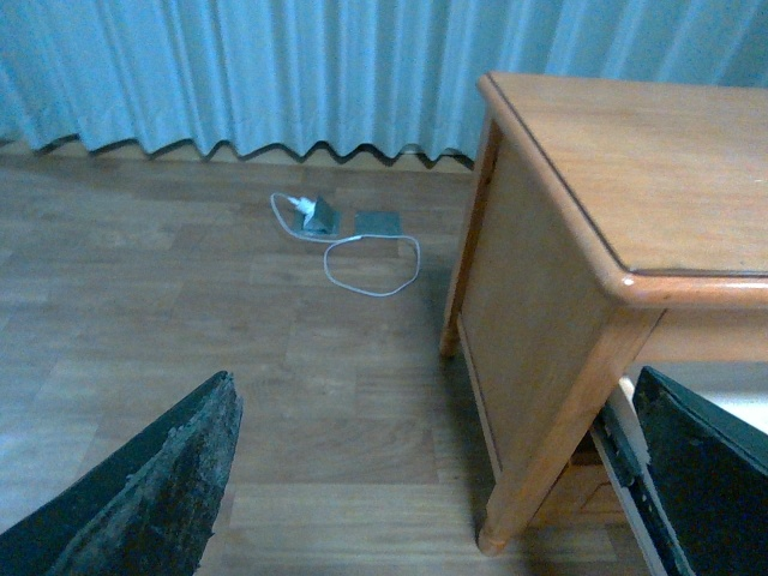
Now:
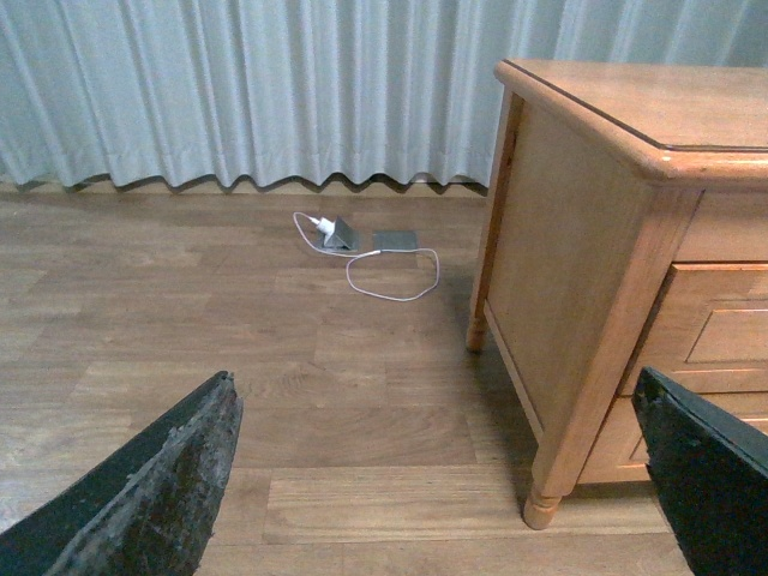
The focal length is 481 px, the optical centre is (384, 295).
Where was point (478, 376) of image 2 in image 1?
[448, 385]
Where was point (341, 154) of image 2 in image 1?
[325, 123]
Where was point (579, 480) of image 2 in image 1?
[529, 524]
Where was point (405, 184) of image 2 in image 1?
[392, 157]
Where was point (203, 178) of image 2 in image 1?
[179, 143]
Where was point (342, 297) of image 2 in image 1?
[318, 289]
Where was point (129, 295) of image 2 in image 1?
[98, 282]
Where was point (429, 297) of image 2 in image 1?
[406, 291]
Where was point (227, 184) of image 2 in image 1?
[205, 151]
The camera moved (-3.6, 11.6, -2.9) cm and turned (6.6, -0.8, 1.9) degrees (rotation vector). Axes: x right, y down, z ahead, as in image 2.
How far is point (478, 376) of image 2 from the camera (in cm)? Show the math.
Same point in image 1: (448, 385)
Lens distortion: small
Without the rotation = (448, 385) rotated by (-6.6, 0.8, -1.9) degrees = (461, 442)
Shift in y = 442 - 376 = 66 px
Pixels from centre = 442 - 295 = 147 px
Depth = (focal length * move down - pixels from centre * move ahead) / shift = (481 * 11.6 - 147 * (-2.9)) / 66 = (5579.6 - (-426.3)) / 66 = 6005.9 / 66 = 91.0 cm
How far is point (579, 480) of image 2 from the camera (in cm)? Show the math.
Same point in image 1: (529, 524)
Lens distortion: small
Without the rotation = (529, 524) rotated by (-6.6, 0.8, -1.9) degrees = (555, 592)
Shift in y = 592 - 480 = 112 px
Pixels from centre = 592 - 295 = 297 px
Depth = (focal length * move down - pixels from centre * move ahead) / shift = (481 * 11.6 - 297 * (-2.9)) / 112 = (5579.6 - (-861.3)) / 112 = 6440.9 / 112 = 57.5 cm
